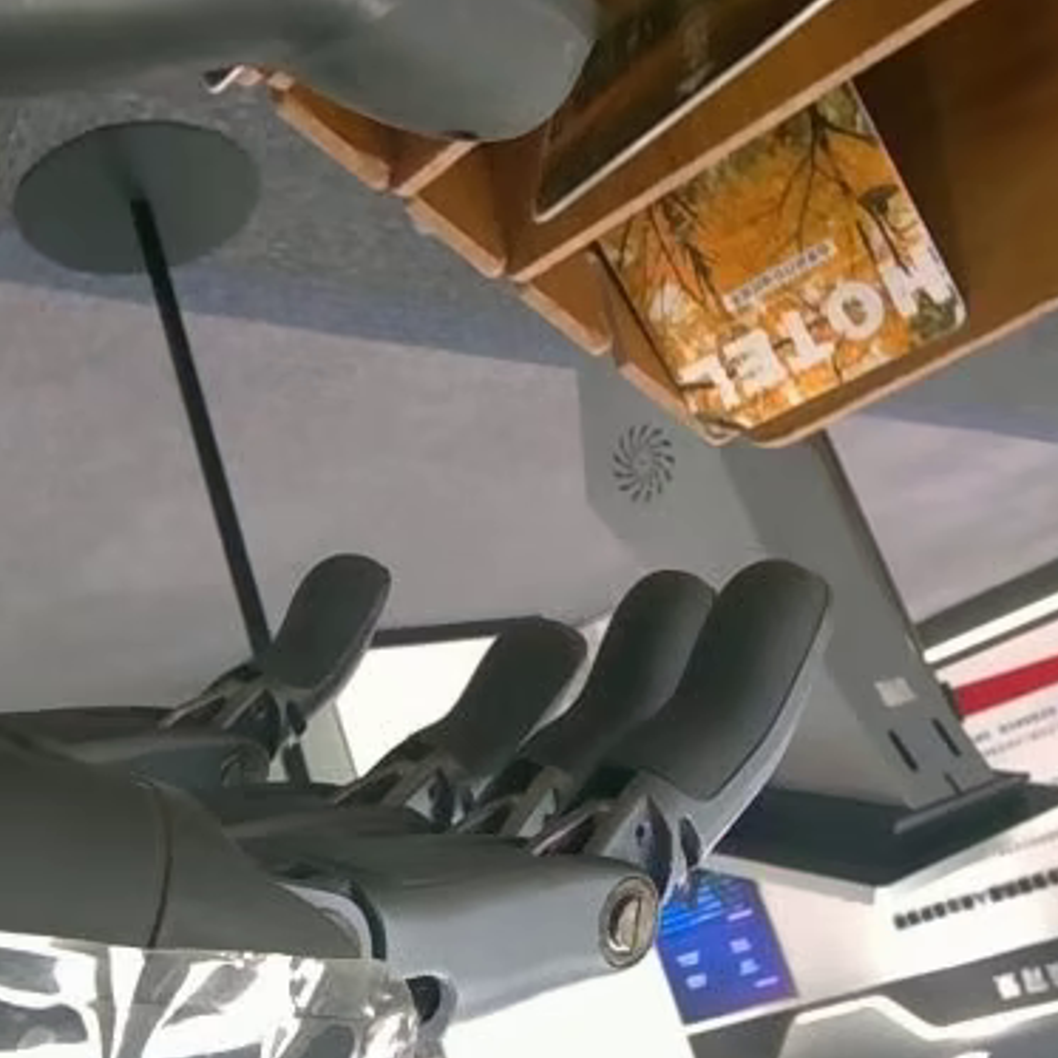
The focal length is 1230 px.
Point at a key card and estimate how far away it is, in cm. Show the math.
Position in the image: (795, 256)
Endpoints: (654, 347), (915, 204)
Size in pixels = √((915 - 654)² + (347 - 204)²) = 298 px
True size ≈ 5.0 cm
Depth = focal length × true size / size in pixels = 1230 × 5.0 / 298 = 20.6 cm
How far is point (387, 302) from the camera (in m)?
1.779
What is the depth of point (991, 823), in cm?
119.8
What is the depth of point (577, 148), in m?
0.152
